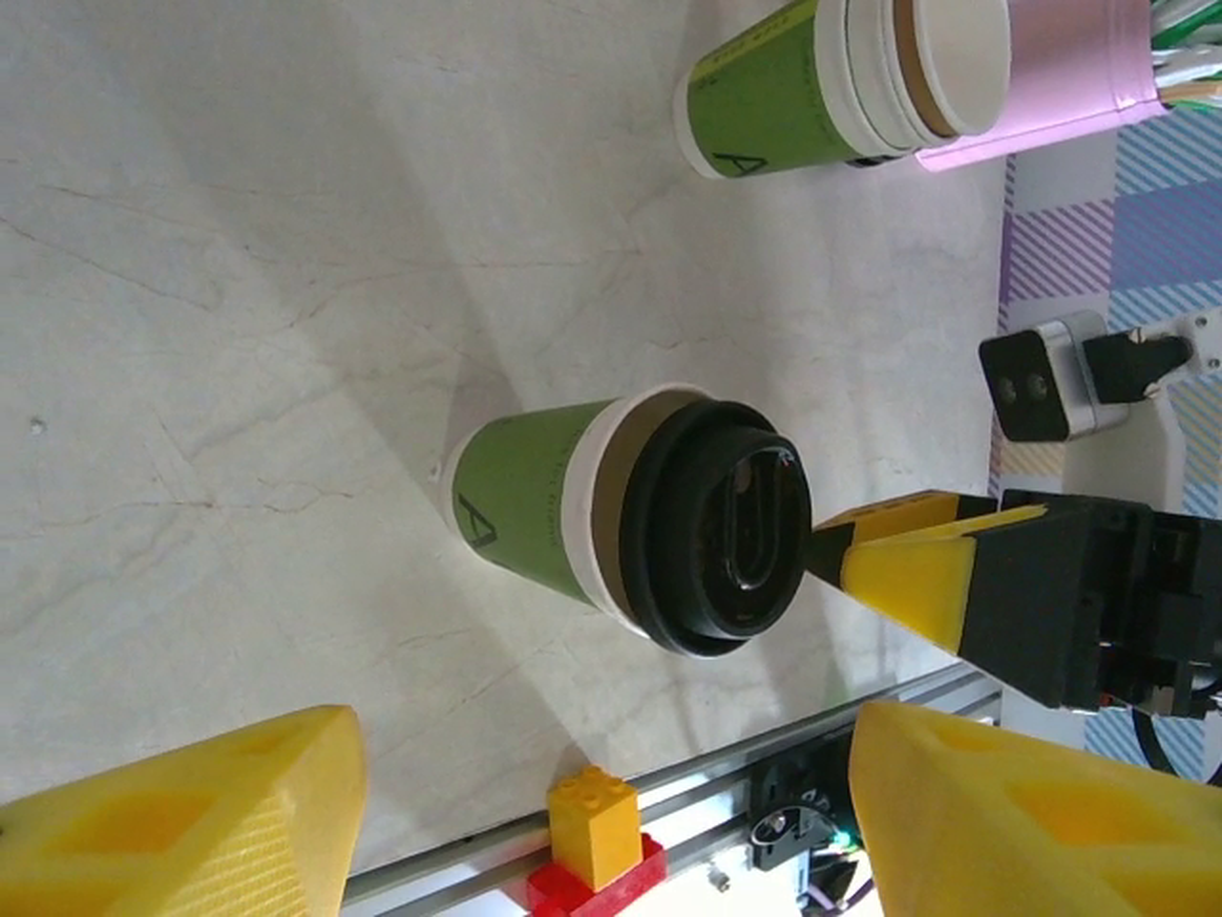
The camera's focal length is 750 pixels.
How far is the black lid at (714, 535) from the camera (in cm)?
24.6
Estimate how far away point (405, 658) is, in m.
0.311
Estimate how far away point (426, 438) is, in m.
0.312
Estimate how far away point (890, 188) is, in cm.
56.1
